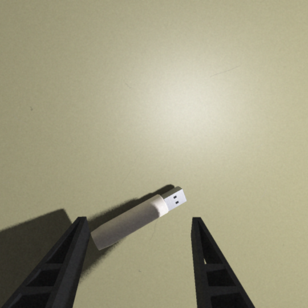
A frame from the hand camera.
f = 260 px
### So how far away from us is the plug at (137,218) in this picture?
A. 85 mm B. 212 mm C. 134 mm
C.

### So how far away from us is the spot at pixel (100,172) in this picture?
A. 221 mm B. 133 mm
B.

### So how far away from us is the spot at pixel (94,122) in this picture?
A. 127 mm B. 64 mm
A.

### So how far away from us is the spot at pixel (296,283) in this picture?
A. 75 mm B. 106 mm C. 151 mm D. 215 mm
D.

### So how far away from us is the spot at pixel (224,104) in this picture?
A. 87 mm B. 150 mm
B.

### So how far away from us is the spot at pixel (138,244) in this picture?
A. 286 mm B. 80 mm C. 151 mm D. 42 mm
C.

